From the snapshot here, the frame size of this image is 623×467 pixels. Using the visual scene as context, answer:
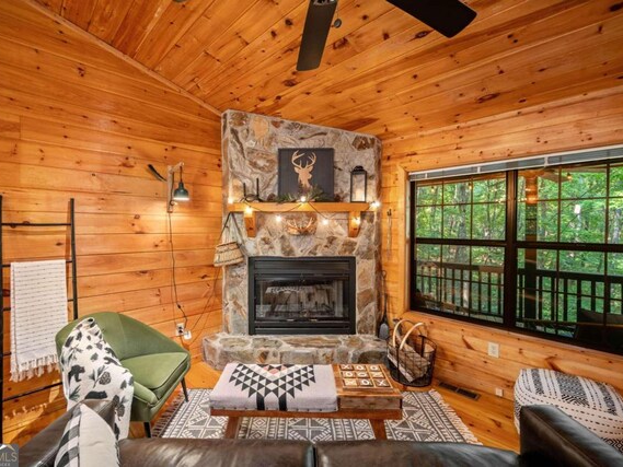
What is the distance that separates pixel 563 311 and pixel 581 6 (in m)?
2.31

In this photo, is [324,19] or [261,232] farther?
[261,232]

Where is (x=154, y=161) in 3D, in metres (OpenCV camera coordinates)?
(-1.52, -0.70, 2.95)

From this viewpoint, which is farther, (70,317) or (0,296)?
(70,317)

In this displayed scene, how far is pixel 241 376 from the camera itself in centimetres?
209

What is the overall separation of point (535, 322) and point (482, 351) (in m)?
0.53

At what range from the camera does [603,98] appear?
7.54 feet

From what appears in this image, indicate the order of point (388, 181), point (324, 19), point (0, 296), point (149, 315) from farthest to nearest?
point (388, 181)
point (149, 315)
point (0, 296)
point (324, 19)

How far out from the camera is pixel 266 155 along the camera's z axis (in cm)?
331

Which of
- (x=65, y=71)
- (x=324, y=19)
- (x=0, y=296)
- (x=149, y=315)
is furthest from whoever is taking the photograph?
(x=149, y=315)

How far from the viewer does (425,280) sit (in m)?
3.43

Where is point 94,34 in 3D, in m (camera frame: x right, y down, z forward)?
(-1.82, -1.67, 2.53)

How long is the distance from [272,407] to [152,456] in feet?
2.49

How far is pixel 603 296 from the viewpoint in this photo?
2582mm

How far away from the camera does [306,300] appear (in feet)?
11.2

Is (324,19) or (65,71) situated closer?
(324,19)

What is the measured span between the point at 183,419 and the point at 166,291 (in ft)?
3.95

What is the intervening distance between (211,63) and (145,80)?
31.6 inches

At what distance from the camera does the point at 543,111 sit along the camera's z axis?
8.32ft

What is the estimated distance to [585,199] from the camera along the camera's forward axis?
8.47ft

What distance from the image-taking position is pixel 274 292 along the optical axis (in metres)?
3.39

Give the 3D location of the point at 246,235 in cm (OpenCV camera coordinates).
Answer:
(-70, 2, 331)

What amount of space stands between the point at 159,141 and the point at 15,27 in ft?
3.96
